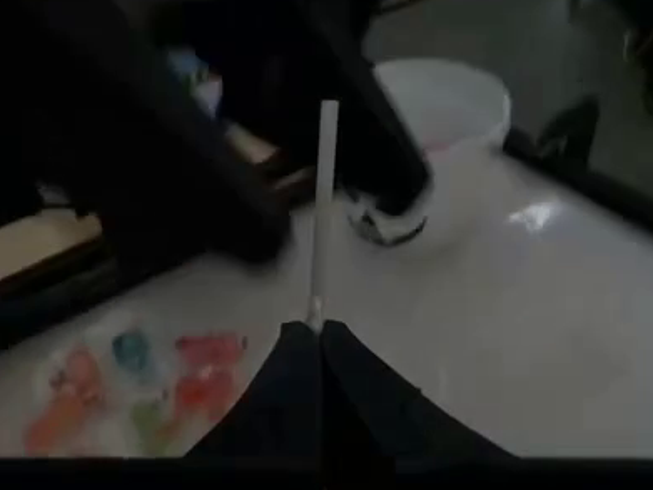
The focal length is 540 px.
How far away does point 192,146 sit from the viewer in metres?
0.087

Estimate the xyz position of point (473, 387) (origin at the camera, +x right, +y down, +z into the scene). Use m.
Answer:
(0.101, 0.099, 0.389)

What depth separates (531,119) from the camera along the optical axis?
2.143m

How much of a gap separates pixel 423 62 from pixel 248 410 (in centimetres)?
48.5

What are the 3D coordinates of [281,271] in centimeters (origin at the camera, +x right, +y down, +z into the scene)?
(-4.1, 2.4, 48.2)

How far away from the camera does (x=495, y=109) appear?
18.11 inches

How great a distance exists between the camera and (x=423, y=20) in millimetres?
2905

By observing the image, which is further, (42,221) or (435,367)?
(42,221)

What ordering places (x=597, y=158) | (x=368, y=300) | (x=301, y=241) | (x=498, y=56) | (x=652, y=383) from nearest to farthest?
1. (x=652, y=383)
2. (x=368, y=300)
3. (x=301, y=241)
4. (x=597, y=158)
5. (x=498, y=56)

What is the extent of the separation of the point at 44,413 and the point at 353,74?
36.6 cm

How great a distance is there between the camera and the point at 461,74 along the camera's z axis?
49.9 centimetres

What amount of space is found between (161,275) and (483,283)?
28.1 cm

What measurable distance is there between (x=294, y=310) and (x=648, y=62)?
2.282 meters

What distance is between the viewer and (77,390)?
1.271 feet

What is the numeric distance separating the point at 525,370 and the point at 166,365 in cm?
26.1

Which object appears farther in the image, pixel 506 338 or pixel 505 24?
pixel 505 24

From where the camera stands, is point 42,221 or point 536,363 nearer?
point 536,363

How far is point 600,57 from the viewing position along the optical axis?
7.966 feet

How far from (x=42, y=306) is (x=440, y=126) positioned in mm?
387

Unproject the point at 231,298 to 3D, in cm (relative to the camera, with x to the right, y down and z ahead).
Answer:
(-8.3, 4.6, 46.4)

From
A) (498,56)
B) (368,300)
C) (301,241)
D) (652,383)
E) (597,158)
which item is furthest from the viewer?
(498,56)

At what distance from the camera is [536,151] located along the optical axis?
54.5cm

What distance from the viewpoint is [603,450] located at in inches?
13.87
